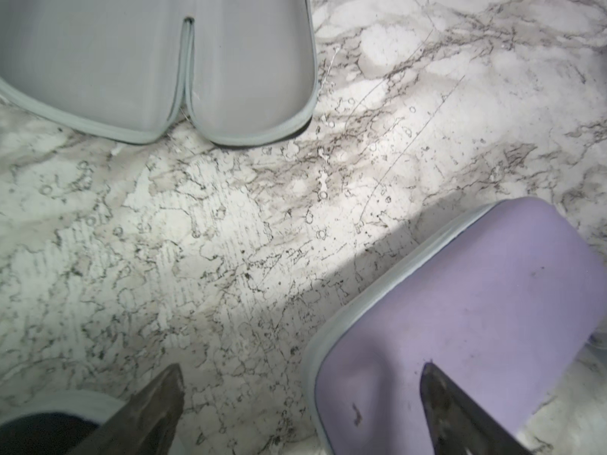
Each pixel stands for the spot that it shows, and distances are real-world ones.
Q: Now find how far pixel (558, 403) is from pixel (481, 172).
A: The Euclidean distance from pixel (481, 172) to pixel (558, 403) measures 15.2 cm.
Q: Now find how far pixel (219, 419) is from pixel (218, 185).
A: The Euclidean distance from pixel (218, 185) to pixel (219, 419) measures 11.9 cm.
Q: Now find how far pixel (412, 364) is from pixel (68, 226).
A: The Euclidean distance from pixel (68, 226) to pixel (412, 364) measures 17.9 cm.
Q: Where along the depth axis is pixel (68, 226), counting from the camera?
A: The estimated depth of pixel (68, 226) from the camera is 13.2 cm.
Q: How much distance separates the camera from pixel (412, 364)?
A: Pixel (412, 364) lies at roughly 10.3 cm from the camera.
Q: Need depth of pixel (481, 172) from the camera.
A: Looking through the camera, pixel (481, 172) is about 20.5 cm away.
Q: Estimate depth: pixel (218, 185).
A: Pixel (218, 185) appears at a camera distance of 15.6 cm.
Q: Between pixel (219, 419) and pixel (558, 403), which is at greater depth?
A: For pixel (219, 419) versus pixel (558, 403), the deeper object is pixel (558, 403).
